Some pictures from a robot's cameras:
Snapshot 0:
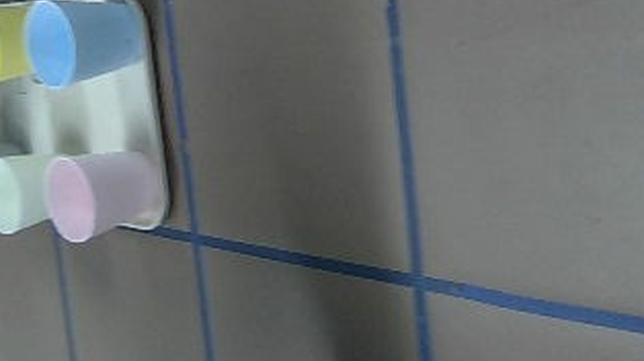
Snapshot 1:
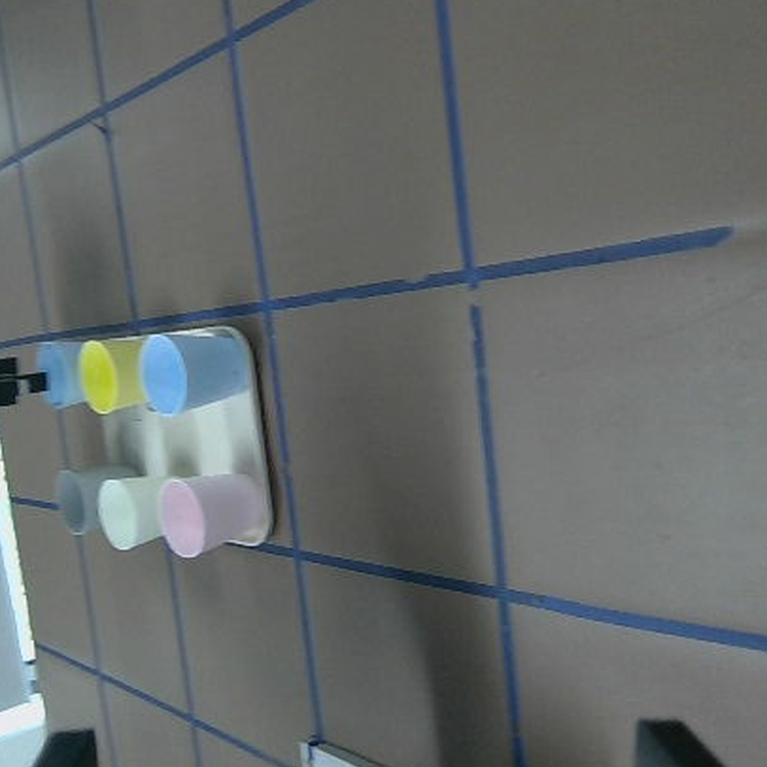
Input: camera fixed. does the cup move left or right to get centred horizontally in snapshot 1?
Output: Right
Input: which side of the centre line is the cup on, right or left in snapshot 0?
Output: Left
